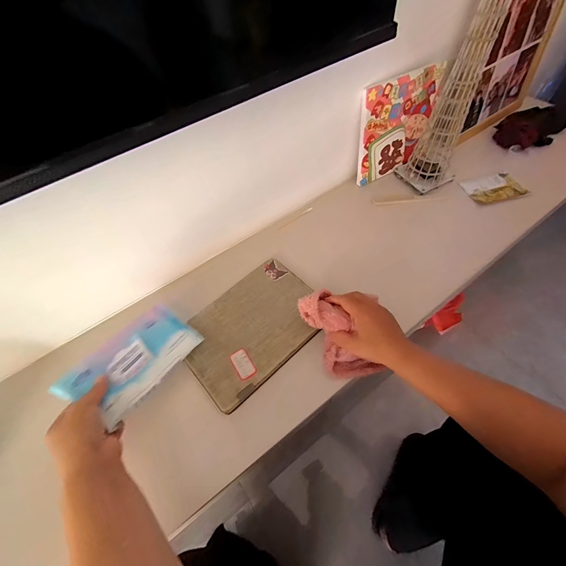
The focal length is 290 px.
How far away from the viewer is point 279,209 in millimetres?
722

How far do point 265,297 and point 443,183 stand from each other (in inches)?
19.36

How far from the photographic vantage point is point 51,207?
0.515 m

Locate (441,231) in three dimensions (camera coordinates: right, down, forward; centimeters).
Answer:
(36.2, -11.8, 65.3)

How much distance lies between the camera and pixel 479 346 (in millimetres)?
836

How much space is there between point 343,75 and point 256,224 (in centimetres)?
36.3

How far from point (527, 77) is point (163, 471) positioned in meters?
1.236

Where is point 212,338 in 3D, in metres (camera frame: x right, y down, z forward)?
(-0.116, 0.092, 0.469)

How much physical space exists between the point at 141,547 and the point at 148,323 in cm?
26.9

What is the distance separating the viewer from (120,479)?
0.292 m

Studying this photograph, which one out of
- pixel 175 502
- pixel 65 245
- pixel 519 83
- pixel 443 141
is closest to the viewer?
pixel 175 502

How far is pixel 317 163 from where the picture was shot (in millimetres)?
677

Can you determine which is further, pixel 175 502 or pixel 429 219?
pixel 429 219

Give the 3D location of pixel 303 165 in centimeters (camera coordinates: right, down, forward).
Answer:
(5.0, -28.1, 68.2)

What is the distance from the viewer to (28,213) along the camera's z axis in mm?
491

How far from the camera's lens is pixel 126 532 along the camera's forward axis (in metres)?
0.259

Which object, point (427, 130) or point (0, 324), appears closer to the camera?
point (0, 324)

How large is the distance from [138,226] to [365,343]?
52.6 centimetres

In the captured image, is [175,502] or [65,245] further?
[65,245]

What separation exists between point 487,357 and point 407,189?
1.809 ft

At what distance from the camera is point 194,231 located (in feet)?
2.227

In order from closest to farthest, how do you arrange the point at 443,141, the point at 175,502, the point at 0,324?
the point at 175,502 → the point at 0,324 → the point at 443,141

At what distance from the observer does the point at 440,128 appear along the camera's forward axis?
0.589 meters
